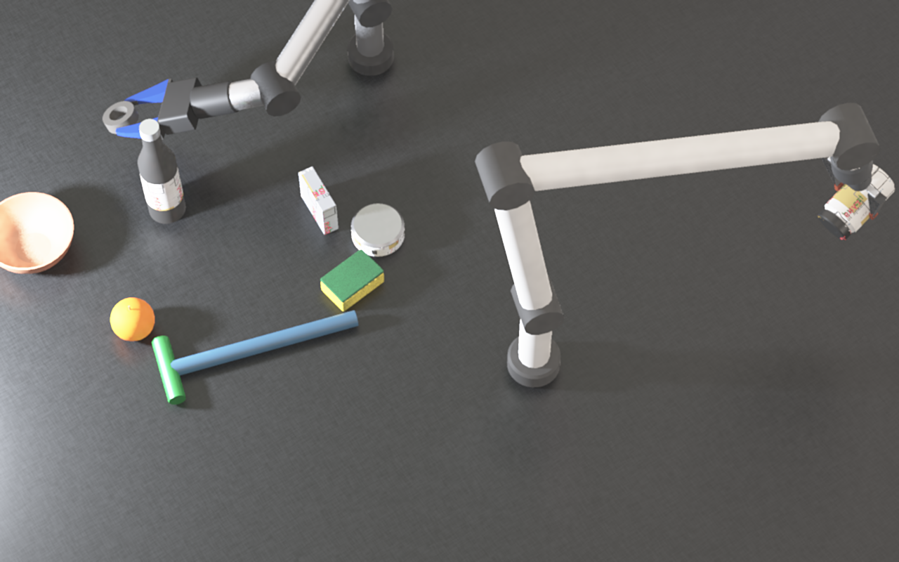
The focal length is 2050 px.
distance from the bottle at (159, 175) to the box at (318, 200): 0.25 meters
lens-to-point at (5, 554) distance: 3.04 meters
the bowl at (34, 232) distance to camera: 3.33 meters
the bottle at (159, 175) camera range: 3.22 meters
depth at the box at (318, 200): 3.28 meters
